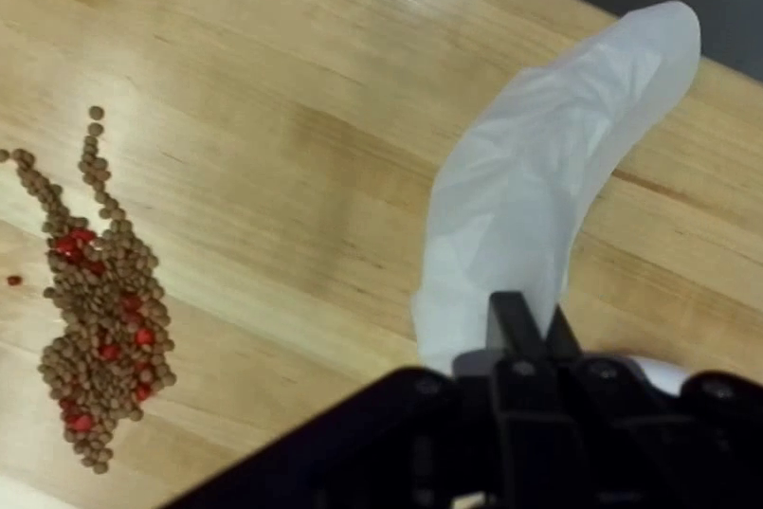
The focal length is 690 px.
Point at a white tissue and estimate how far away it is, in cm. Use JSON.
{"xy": [538, 153], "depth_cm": 17.2}
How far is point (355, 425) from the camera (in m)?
0.108
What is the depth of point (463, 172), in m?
0.176
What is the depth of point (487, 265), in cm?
16.7
